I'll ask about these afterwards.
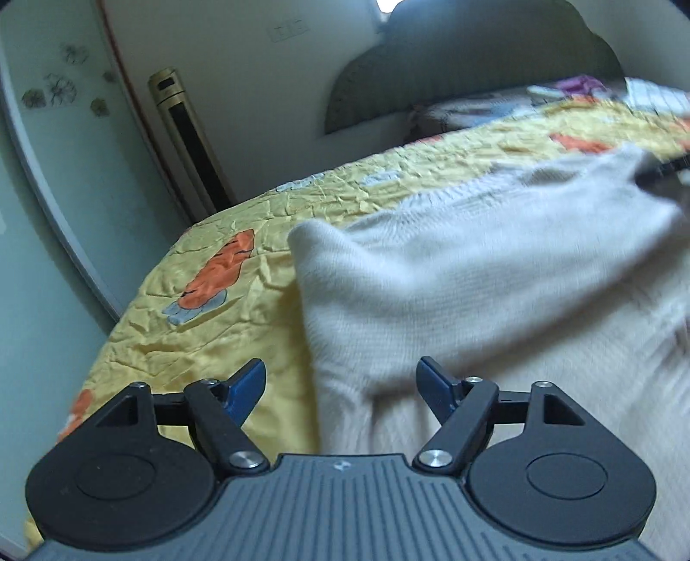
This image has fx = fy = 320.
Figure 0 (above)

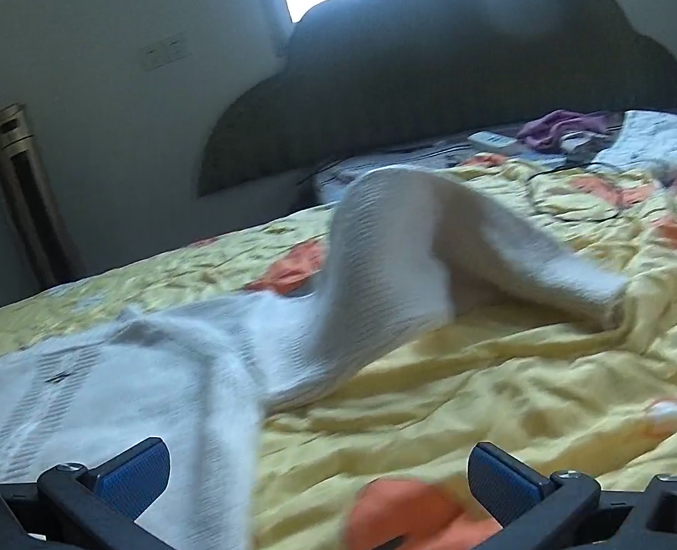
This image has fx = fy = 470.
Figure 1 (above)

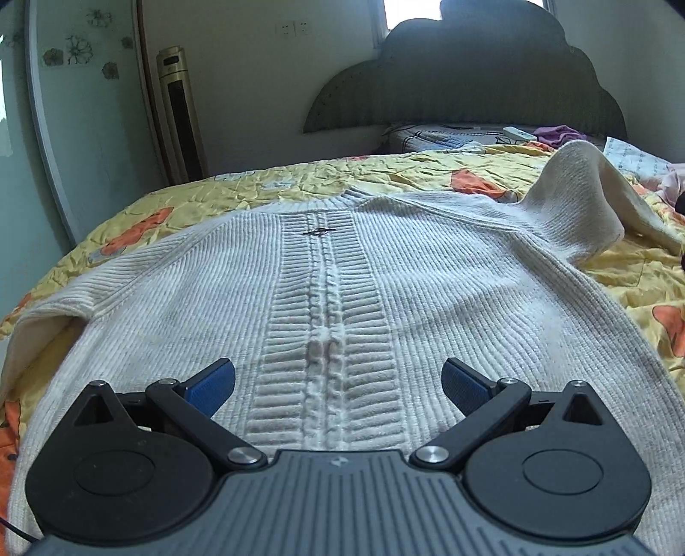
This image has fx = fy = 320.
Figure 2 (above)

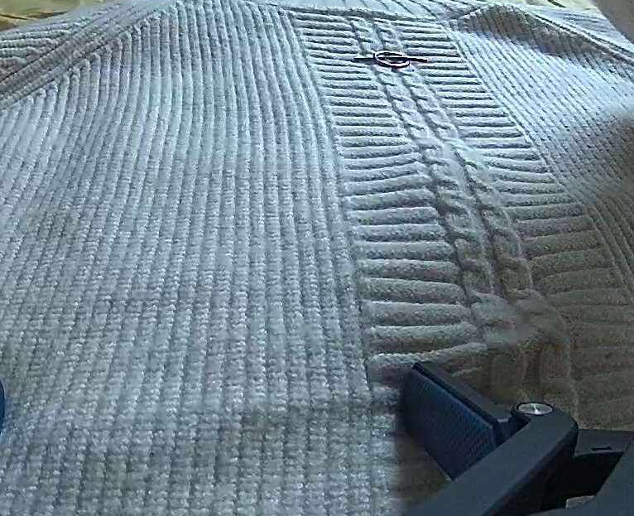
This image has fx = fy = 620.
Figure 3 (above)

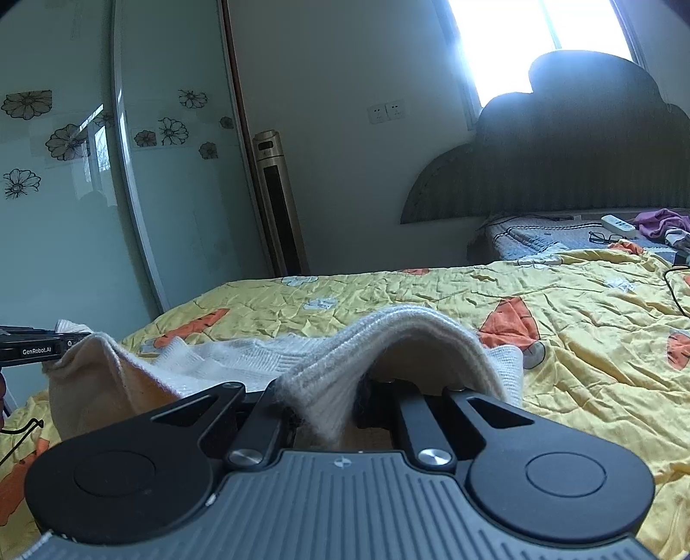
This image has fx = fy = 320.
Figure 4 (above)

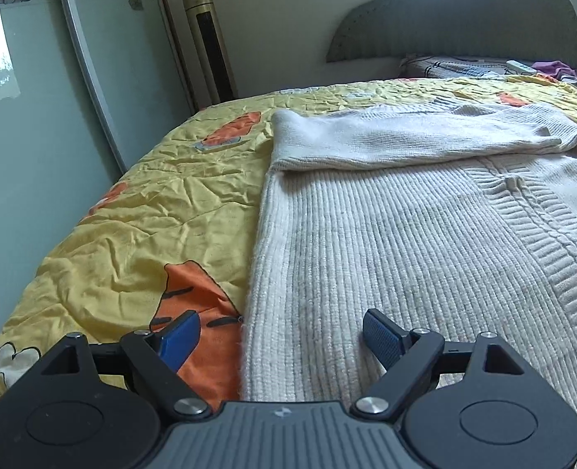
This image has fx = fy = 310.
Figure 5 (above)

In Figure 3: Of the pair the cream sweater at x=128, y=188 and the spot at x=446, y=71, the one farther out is the spot at x=446, y=71.
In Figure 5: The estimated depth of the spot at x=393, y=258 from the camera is 19.6 centimetres.
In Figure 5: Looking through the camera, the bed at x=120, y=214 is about 33.8 centimetres away.
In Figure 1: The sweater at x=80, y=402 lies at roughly 30.9 centimetres from the camera.
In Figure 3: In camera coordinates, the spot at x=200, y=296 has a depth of 16.8 centimetres.
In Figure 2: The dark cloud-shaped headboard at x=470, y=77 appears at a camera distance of 123.3 centimetres.
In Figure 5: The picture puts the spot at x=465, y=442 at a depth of 4.2 centimetres.
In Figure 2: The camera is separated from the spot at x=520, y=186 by 47.2 centimetres.
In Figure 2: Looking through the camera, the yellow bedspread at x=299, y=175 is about 63.6 centimetres away.
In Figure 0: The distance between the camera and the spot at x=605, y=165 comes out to 26.4 centimetres.
